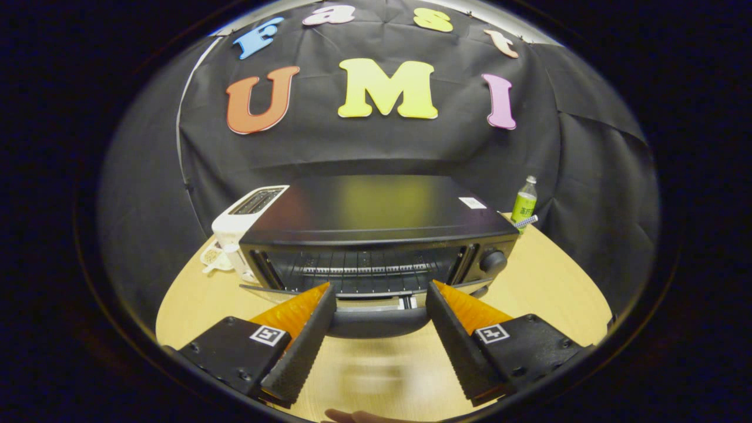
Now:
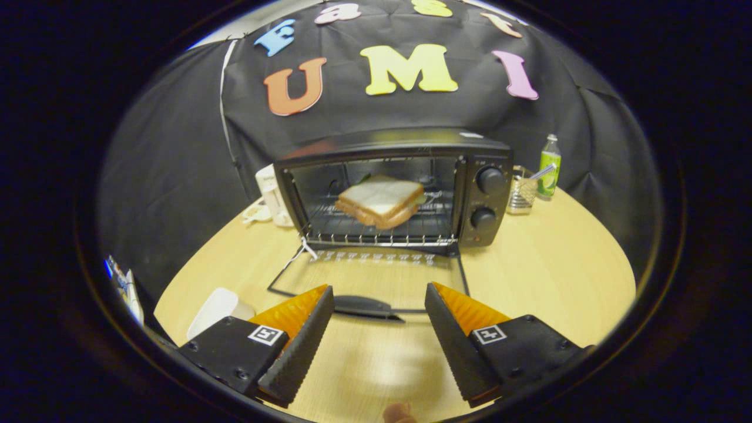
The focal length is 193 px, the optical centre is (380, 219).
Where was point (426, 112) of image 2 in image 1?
[400, 142]
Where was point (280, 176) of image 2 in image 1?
[252, 257]
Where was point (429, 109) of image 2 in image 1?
[403, 139]
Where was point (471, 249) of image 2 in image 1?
hidden
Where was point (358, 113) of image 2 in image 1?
[325, 138]
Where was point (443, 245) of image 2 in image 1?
hidden
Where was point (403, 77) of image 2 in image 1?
[381, 99]
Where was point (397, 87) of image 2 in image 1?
[373, 110]
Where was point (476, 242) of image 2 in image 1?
hidden
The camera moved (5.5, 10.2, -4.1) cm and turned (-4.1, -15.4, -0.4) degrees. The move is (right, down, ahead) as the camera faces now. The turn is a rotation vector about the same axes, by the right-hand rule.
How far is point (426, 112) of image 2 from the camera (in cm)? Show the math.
Match in image 1: (400, 142)
Lens distortion: too large to triangulate
Depth by eye ≈ 57.4 cm
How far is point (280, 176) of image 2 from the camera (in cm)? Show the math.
Match in image 1: (252, 257)
Lens distortion: too large to triangulate
Depth by eye ≈ 24.3 cm
